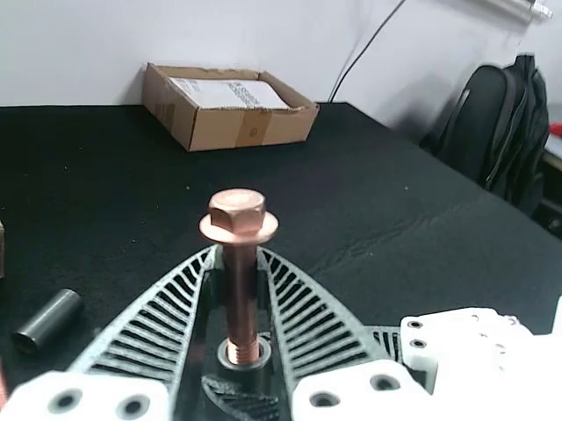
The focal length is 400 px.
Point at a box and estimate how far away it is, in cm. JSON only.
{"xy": [202, 129], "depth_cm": 52.9}
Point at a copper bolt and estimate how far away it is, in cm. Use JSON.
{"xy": [239, 224], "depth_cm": 12.1}
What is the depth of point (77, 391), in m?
0.072
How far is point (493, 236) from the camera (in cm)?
59.8
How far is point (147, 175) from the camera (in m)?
0.469
